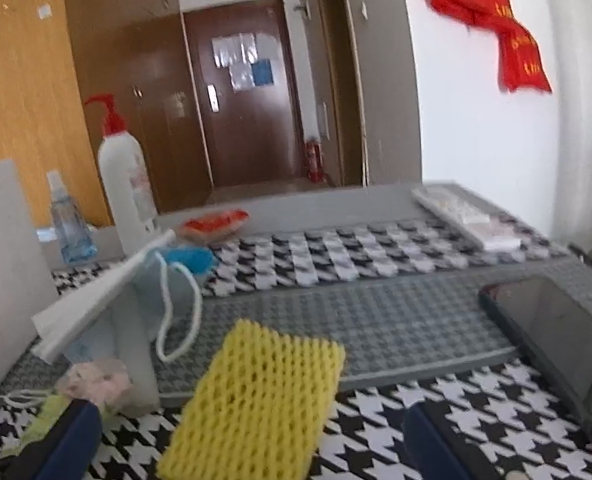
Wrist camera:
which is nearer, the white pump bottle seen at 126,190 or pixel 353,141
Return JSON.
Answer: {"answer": "white pump bottle seen at 126,190"}
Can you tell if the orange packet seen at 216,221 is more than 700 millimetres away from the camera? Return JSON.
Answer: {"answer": false}
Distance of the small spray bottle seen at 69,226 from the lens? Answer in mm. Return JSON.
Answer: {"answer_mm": 407}
